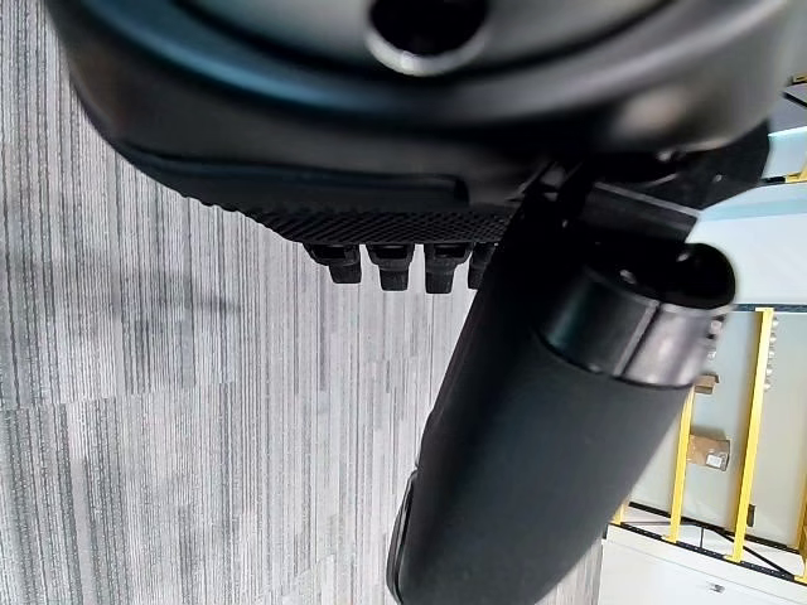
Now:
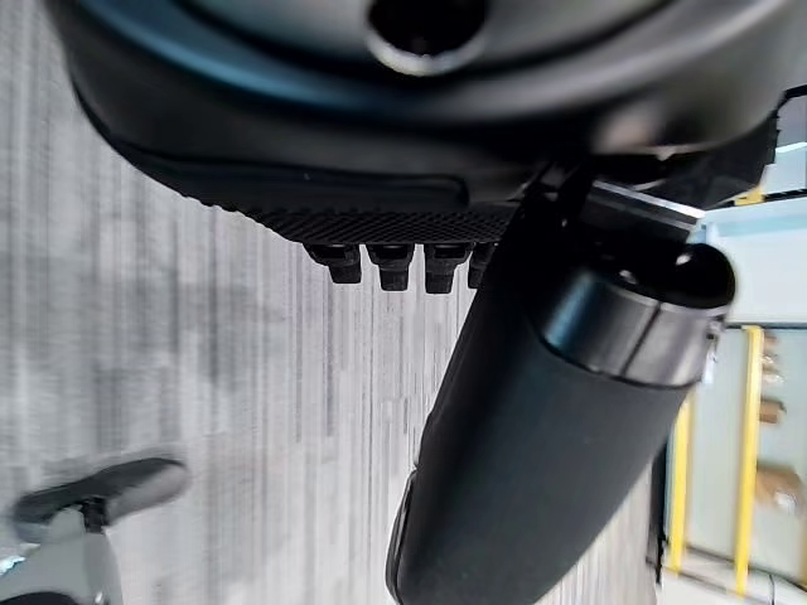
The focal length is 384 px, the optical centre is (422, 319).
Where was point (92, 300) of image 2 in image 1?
[116, 251]
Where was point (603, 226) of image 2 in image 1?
on the gripper
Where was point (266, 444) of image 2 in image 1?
[264, 388]
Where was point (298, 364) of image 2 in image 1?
[291, 320]
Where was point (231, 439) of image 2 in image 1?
[234, 382]
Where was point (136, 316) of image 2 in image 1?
[154, 268]
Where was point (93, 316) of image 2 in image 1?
[117, 266]
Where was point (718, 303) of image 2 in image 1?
on the gripper
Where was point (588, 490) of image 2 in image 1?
on the gripper
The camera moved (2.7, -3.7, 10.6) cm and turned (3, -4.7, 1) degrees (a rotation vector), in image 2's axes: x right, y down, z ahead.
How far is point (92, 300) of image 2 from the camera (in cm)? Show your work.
Same point in image 1: (116, 251)
Lens distortion: small
With the camera's turn undone = (116, 251) rotated by (-3, 4.7, -1) degrees = (165, 280)
Parallax in x = 165 - 92 = 73 px
Pixels from centre = 165 - 422 = -257 px
Depth = (focal length * move right - pixels from centre * move ahead) / parallax = (384 * 2.7 - (-257) * 10.6) / 73 = (1036.8 - (-2724.2)) / 73 = 3761 / 73 = 51.5 cm
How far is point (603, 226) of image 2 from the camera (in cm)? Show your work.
Same point in image 1: it moves with the camera, so can't triangulate
Depth ~ 6.2 cm
